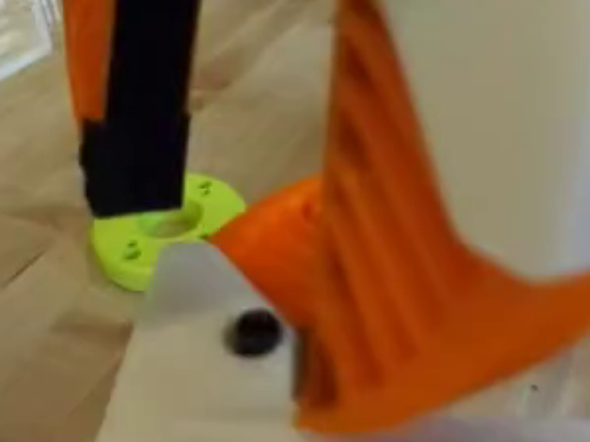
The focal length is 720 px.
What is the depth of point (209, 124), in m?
0.53
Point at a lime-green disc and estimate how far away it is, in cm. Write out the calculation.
Pixel: (134, 236)
Edges: (102, 269), (214, 179)
Apparent size = √((214 − 102)² + (269 − 179)²) = 144 px
Real size ≈ 8.7 cm
Distance from the camera = focal length × real size / apparent size = 720 × 8.7 / 144 = 43.5 cm
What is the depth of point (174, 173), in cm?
14.4
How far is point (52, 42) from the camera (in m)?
0.62
